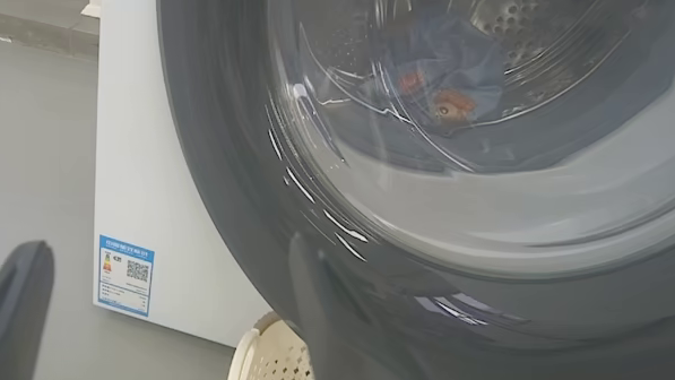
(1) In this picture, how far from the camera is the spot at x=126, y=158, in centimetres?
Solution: 56.7 cm
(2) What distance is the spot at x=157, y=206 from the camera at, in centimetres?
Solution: 58.8 cm
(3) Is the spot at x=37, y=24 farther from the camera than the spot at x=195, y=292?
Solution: yes
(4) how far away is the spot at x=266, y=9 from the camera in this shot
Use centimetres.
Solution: 47.4 cm
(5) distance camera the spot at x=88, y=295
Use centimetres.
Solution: 66.3 cm
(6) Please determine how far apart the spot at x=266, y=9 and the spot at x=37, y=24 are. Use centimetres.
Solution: 90.4 cm
